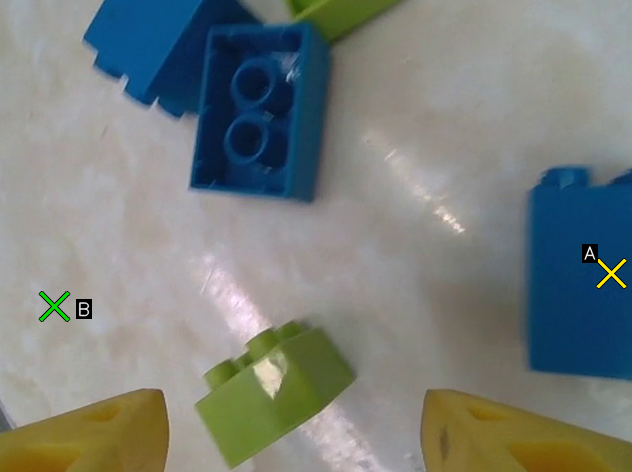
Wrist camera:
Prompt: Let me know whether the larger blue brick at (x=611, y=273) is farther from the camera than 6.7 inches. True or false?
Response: False

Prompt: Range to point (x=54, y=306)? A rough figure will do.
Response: About 7 inches.

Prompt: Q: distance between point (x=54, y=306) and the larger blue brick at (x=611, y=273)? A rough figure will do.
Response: I get 7 inches.

